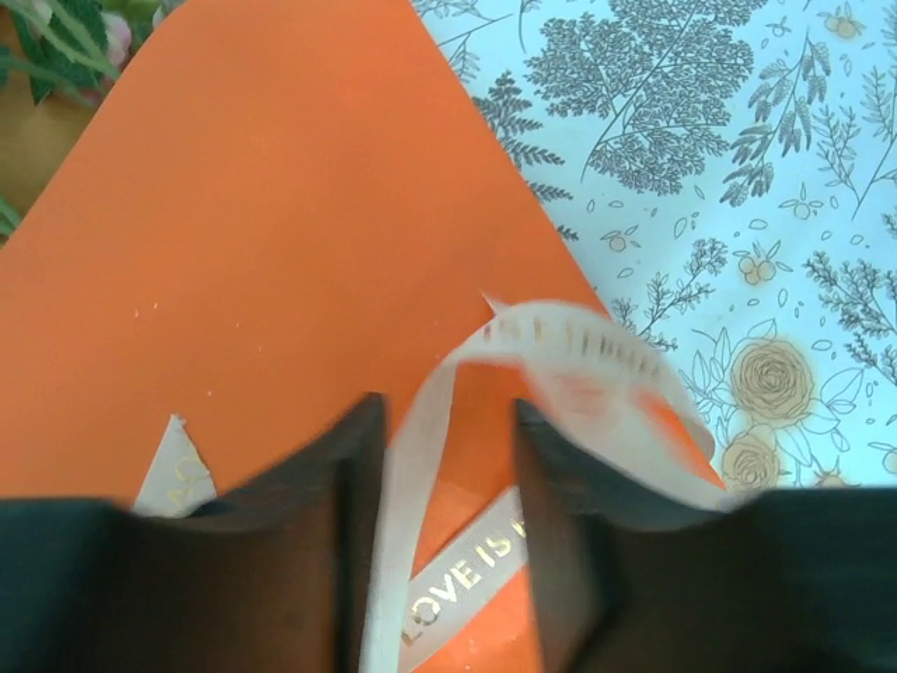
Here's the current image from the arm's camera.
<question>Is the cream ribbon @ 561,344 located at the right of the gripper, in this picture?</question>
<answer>Yes.</answer>
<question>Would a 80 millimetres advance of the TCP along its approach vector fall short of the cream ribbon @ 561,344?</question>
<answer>No.</answer>
